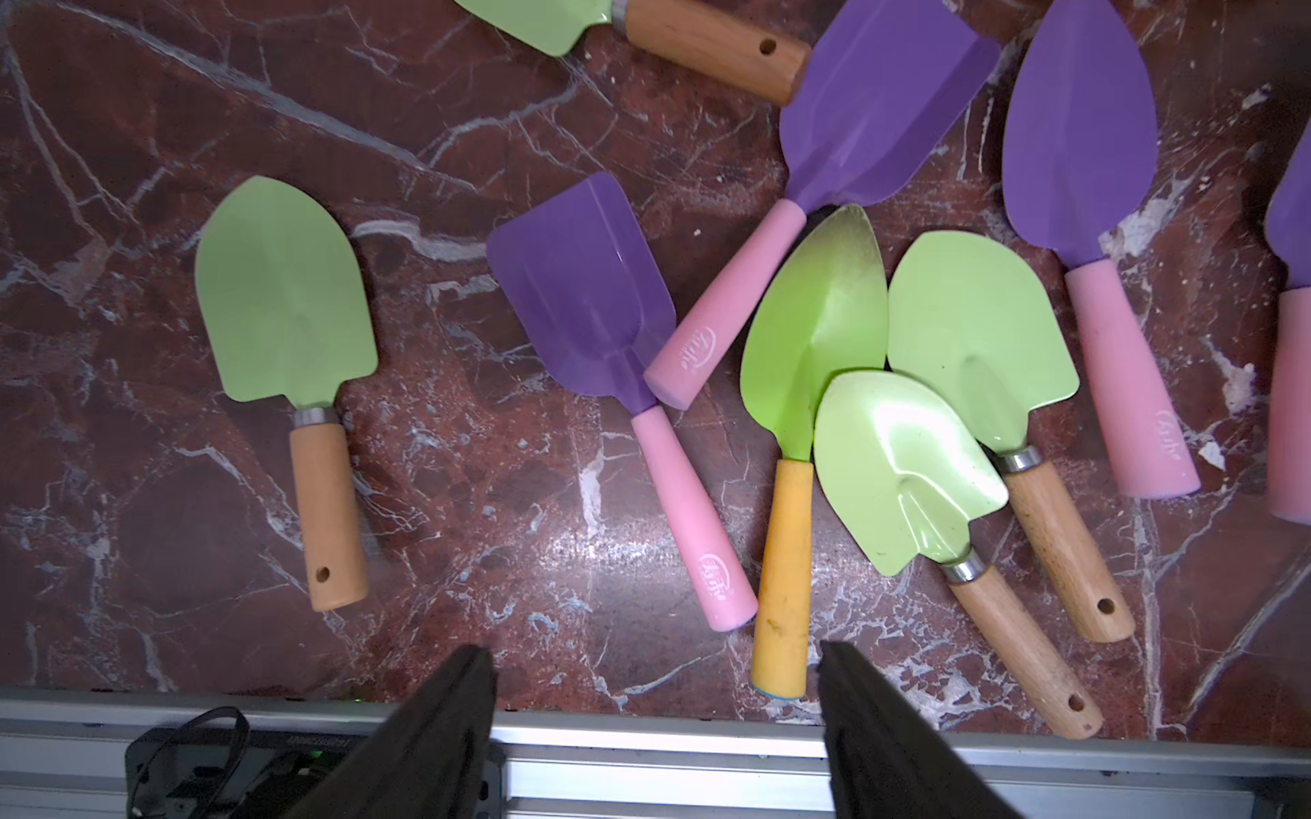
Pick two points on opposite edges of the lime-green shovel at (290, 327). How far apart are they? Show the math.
Actual size ≈ 19.1 cm
Opposite edges: (248, 180), (367, 591)
Size in pixels = √((367 - 248)² + (591 - 180)²) = 428 px
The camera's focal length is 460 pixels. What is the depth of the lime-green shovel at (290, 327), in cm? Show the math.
Distance from the camera = focal length · actual size / size in pixels = 460 · 19.1 / 428 = 20.5 cm
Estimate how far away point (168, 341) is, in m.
0.231
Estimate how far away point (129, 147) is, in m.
0.222
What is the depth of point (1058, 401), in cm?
23.3
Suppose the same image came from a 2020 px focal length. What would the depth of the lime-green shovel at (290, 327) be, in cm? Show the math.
Distance from the camera = focal length · actual size / size in pixels = 2020 · 19.1 / 428 = 90.1 cm
